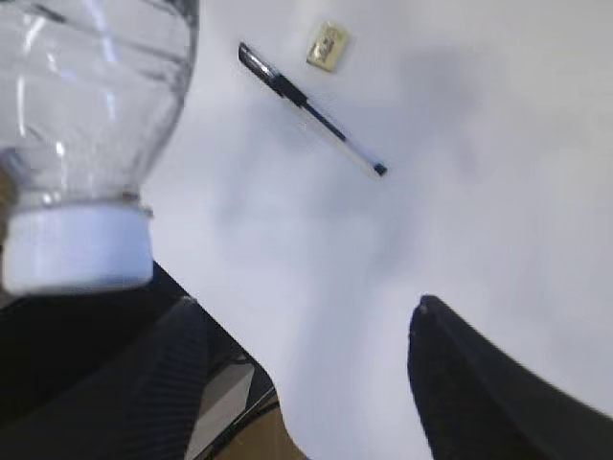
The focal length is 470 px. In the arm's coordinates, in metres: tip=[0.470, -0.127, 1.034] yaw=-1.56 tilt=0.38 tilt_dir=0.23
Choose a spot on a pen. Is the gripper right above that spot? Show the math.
Pen: pixel (254, 62)
Going straight down, the gripper lands at: (324, 227)
Error right in the picture ≈ -0.055 m
Error up in the picture ≈ 0.128 m
Picture right, in the arm's axes = (cos(yaw), sin(yaw)) = (cos(-1.56), sin(-1.56)) = (0.011, -1.000)
Picture up, in the arm's axes = (-sin(yaw), cos(yaw)) = (1.000, 0.011)
Move = error right × picture right + error up × picture up = -0.055 × (0.011, -1.000) + 0.128 × (1.000, 0.011) = (0.127, 0.056) m
Goal = tip + move = (0.470, -0.127) + (0.127, 0.056) = (0.597, -0.071) m
Distance to move = √(0.127² + 0.056²) = 0.139 m
Lined up (within 0.02 m)? 0.139 ≥ 0.02, so no
